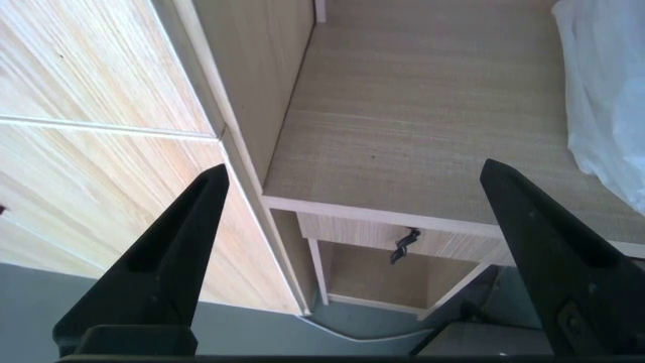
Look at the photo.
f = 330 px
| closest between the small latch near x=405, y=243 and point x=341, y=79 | The small latch near x=405, y=243. |
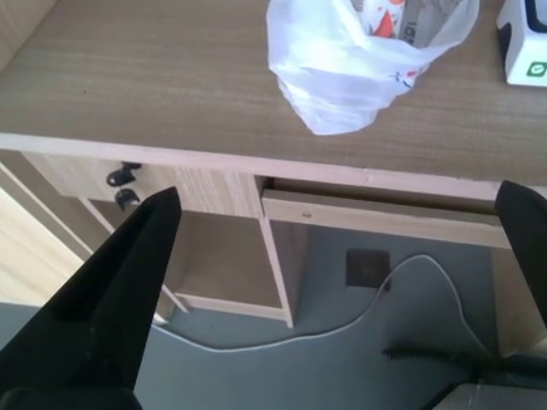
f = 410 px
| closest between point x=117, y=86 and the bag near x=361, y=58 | The bag near x=361, y=58. |
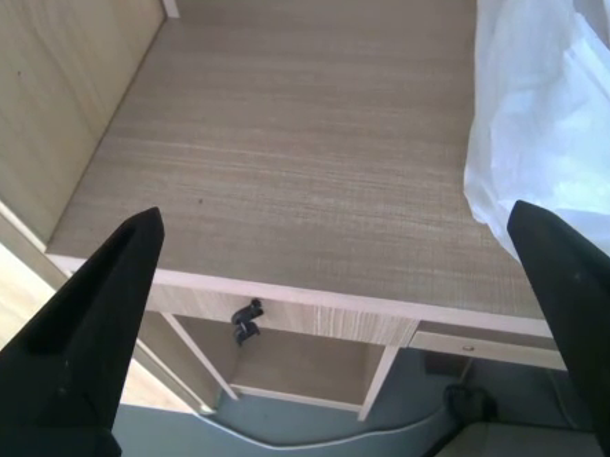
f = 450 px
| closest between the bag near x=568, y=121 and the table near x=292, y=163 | The bag. |
